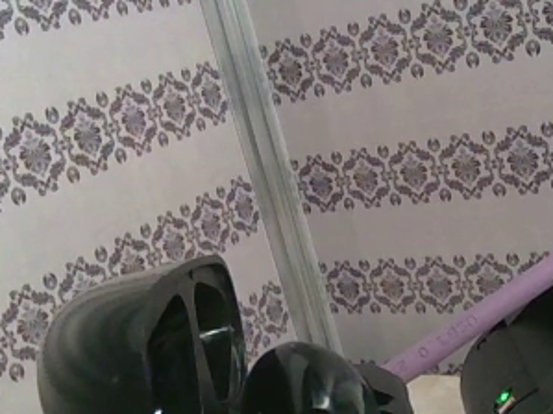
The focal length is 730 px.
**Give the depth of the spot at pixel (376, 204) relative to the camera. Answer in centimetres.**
81.3

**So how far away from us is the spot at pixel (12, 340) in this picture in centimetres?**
60.8

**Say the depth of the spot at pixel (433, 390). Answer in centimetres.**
73.0

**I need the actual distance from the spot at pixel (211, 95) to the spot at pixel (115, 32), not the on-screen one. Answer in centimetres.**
13.8

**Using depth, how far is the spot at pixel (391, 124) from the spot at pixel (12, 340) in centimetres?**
42.4

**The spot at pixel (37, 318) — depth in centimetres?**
62.9

